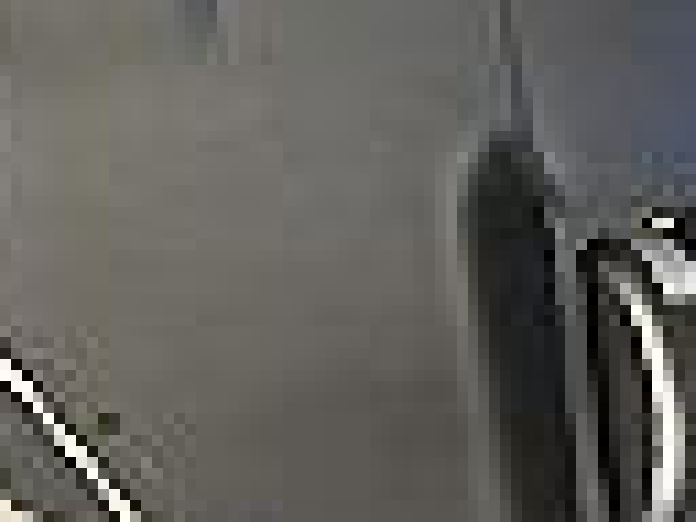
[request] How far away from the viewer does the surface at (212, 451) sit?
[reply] 39.3 cm
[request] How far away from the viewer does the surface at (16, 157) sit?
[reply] 40.5 cm
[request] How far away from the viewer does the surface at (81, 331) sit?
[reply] 39.8 cm
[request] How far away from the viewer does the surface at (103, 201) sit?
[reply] 40.6 cm
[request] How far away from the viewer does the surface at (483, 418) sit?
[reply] 39.3 cm
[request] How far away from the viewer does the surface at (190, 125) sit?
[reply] 41.2 cm
